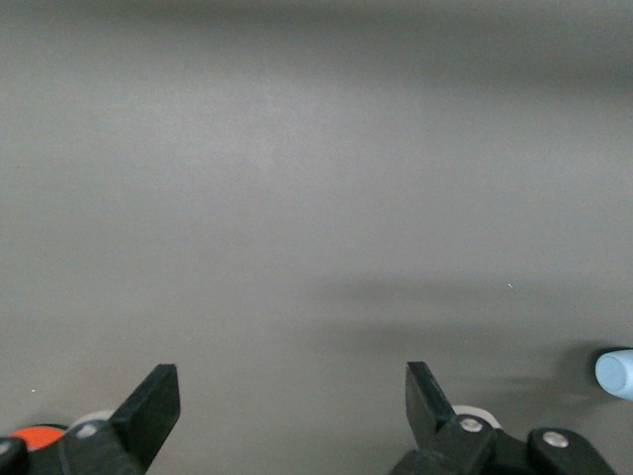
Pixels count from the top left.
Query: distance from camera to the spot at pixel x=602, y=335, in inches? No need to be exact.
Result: Maybe 22 in.
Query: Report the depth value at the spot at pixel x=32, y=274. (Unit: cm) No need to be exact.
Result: Depth: 57 cm.
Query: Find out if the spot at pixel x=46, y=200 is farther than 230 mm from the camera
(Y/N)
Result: Y
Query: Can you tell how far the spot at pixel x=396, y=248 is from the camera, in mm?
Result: It's 546 mm away.
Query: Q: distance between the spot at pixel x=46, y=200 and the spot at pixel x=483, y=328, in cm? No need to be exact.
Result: I get 65 cm.
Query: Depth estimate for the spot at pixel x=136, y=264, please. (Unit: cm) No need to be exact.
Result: It's about 56 cm away.
